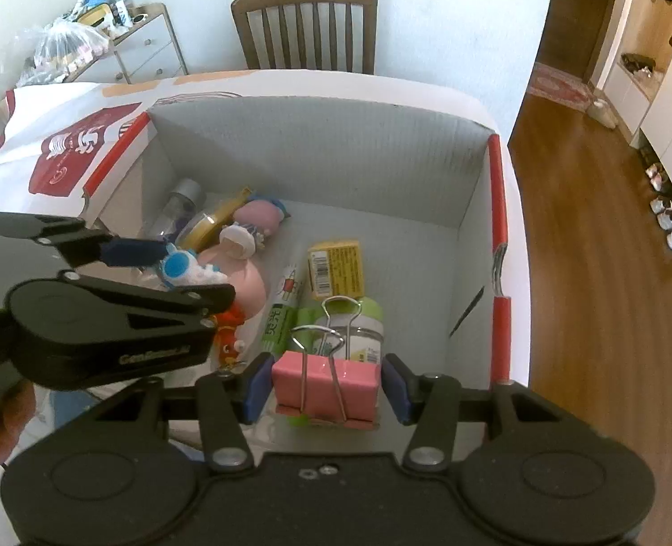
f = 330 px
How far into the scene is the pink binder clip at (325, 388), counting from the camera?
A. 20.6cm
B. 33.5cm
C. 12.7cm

C.

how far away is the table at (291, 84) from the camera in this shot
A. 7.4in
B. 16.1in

B.

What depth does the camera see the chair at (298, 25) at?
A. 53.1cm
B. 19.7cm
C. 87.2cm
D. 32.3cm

C.

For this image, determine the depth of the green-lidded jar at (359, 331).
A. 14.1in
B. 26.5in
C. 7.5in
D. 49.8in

C.

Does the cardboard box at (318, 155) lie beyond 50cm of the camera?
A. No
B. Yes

A.

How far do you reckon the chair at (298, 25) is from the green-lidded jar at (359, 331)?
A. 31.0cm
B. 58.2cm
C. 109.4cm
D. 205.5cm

C.

